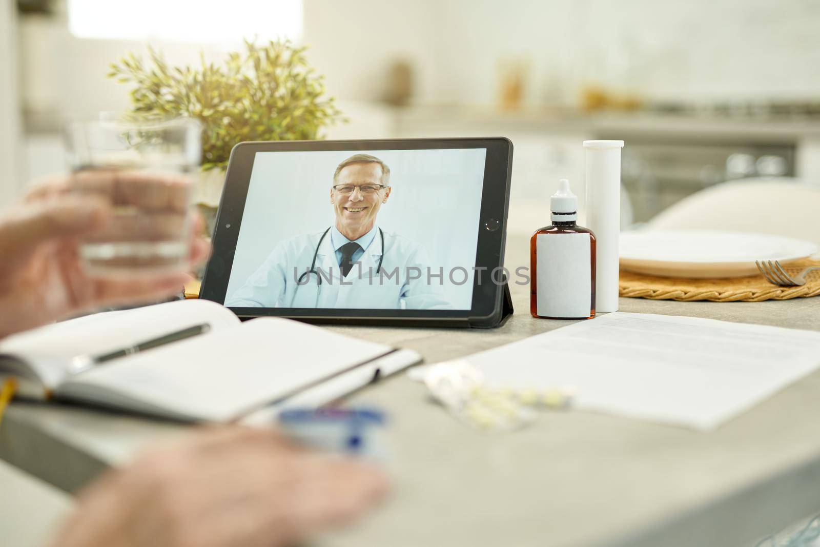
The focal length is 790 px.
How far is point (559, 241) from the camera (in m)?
0.860
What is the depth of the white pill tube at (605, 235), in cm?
89.8
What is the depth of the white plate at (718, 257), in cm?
113.0
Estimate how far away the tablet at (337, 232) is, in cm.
89.1
